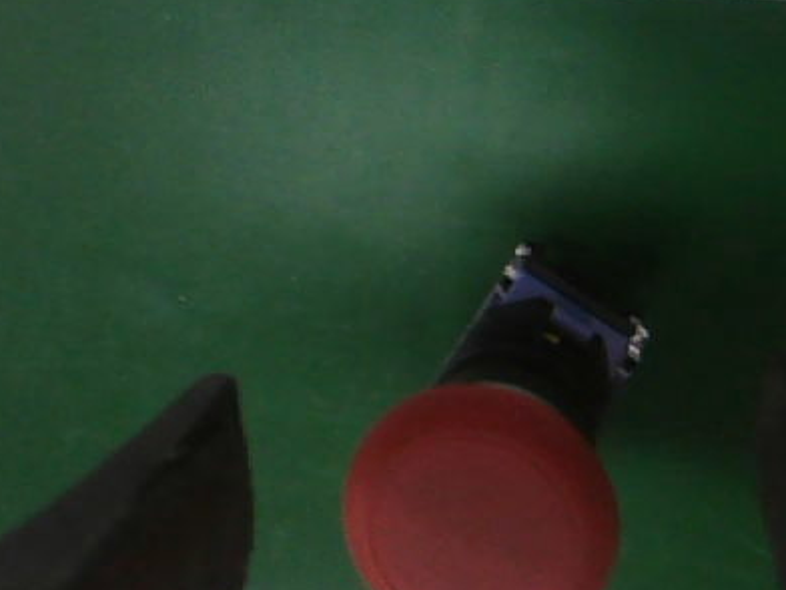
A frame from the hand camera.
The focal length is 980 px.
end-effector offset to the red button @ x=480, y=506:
Left by 0.5 centimeters, down by 1.3 centimeters, forward by 0.5 centimeters.
